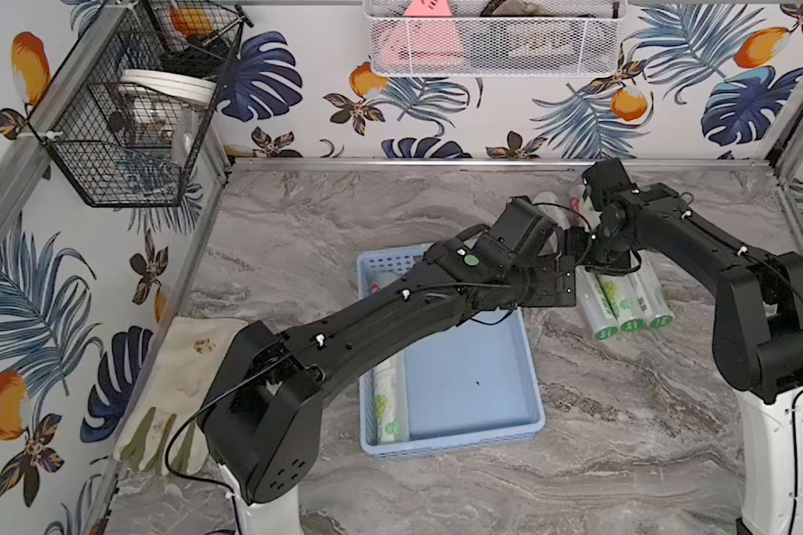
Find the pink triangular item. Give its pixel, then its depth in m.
(422, 40), 0.887 m
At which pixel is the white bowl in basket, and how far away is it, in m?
(167, 90), 0.796 m
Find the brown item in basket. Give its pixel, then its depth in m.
(506, 4), 0.923 m
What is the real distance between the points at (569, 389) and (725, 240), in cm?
38.8
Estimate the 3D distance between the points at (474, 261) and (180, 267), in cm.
75.5
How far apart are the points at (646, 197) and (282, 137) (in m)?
0.809
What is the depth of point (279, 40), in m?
1.065
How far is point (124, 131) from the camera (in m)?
0.949
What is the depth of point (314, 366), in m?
0.479
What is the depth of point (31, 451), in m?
0.741
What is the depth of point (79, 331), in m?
0.839
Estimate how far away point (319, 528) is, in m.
0.808
